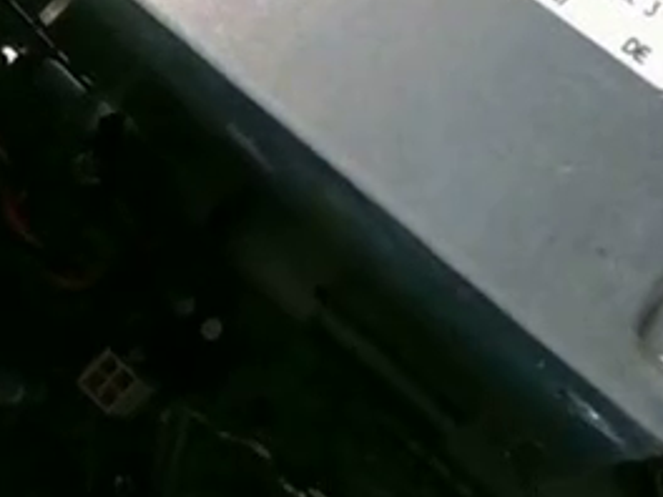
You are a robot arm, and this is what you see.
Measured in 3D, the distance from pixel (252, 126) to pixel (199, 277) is 0.138 metres.
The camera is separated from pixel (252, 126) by 0.085 metres.
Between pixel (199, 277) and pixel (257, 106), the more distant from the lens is pixel (199, 277).
